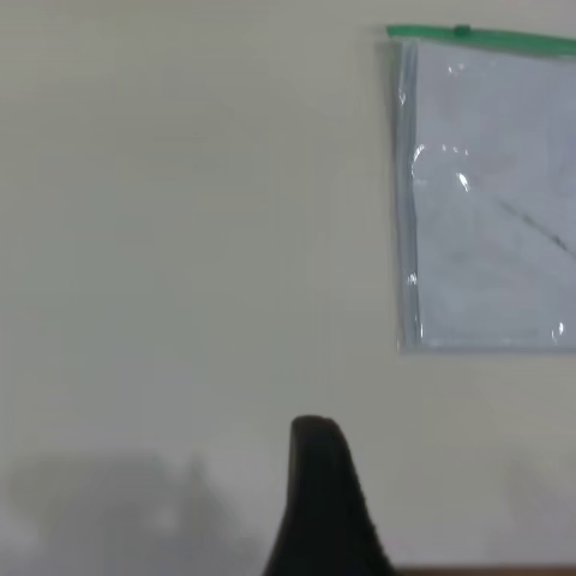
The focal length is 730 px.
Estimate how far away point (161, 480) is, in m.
0.475
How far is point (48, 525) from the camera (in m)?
0.464
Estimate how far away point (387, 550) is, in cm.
47.4
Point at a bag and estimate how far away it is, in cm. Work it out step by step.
Location: (492, 203)
Endpoints: (481, 30), (481, 351)
Apparent span = 351 - 30 = 321 px
Physical span ≈ 24.5 cm
Depth = focal length * physical span / apparent span = 730 * 24.5 / 321 = 55.7 cm
